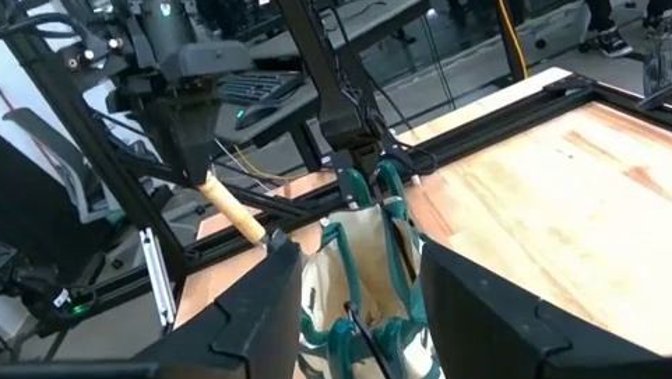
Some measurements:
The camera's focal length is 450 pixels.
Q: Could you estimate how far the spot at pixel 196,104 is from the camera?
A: 0.354 m
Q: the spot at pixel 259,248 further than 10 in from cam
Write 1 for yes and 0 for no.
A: 1
